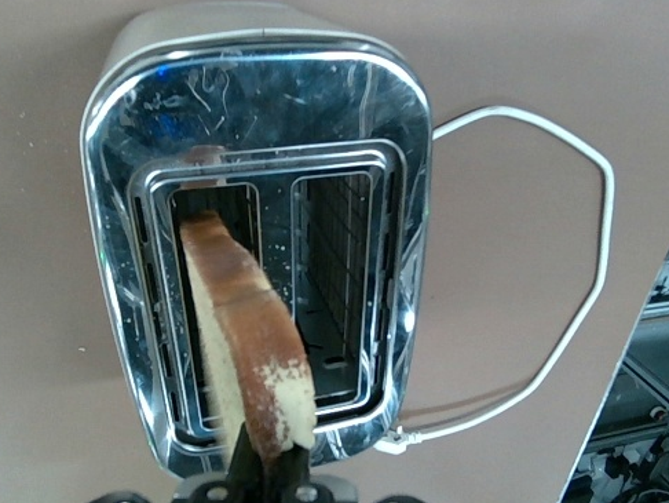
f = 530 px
Pixel <492, 57> — depth? Reply in plain English. -> Pixel <492, 57> sits about 42.7 cm away.
I'd like the distance from the camera to pixel <189, 230>. Reply in plain English. -> The camera is 21.4 cm from pixel <189, 230>.
What depth would a depth sensor at the camera report for pixel <515, 139>? Reply in plain English. -> Roughly 46.9 cm.
Which of pixel <487, 46> and pixel <448, 483> is the camera farther from? Reply in plain English. -> Pixel <448, 483> is the more distant one.
Report the depth difference of pixel <475, 270> with respect to pixel <544, 18>. Reply in plain English. -> 10.1 cm behind.
What's the straight distance from pixel <487, 46> over to pixel <475, 270>? Reply in plain English. -> Somewhere around 20.8 cm.
